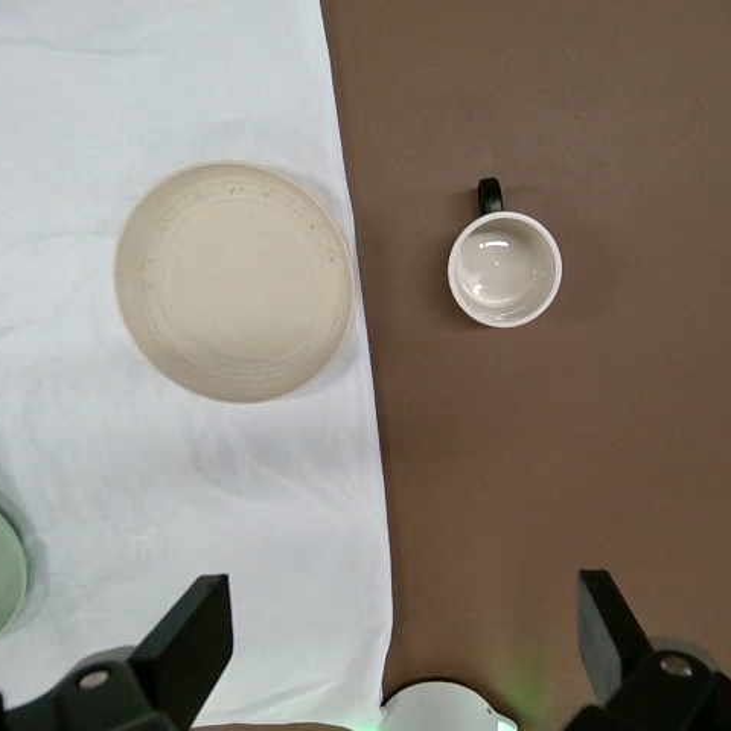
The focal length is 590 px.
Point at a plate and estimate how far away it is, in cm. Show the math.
Position in the image: (235, 288)
Edge pixels: (116, 282), (354, 282)
Size in the image = 354 − 116 = 238 px
Physical size ≈ 22.7 cm
Depth = focal length × physical size ÷ size in the image = 590 × 22.7 ÷ 238 = 56.3 cm
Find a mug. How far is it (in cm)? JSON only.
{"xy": [506, 259], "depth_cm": 56.8}
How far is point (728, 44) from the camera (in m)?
0.529
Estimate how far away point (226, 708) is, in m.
0.680
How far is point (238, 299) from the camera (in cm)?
57.1
